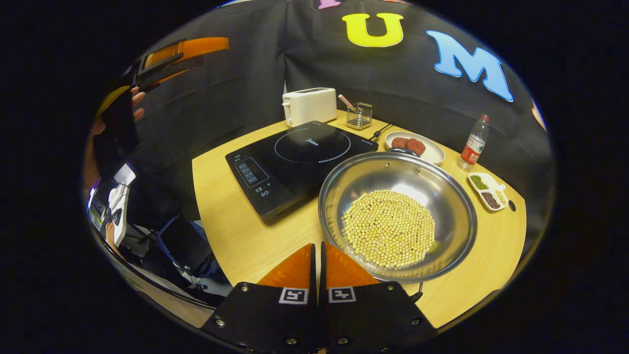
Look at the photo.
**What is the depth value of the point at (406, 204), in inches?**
~10.7 in

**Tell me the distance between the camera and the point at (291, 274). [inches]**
~3.5 in

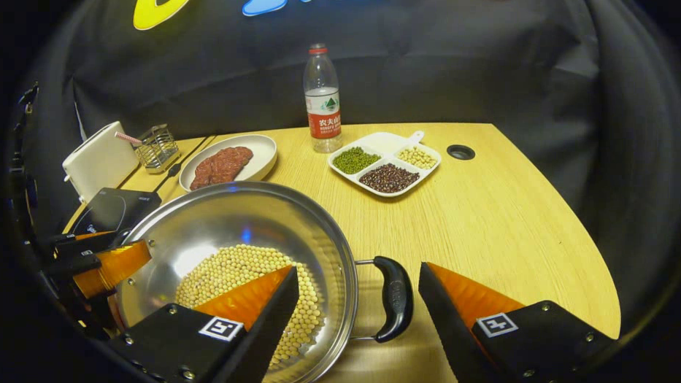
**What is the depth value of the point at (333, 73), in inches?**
~14.0 in

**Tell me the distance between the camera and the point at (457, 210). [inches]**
~11.3 in

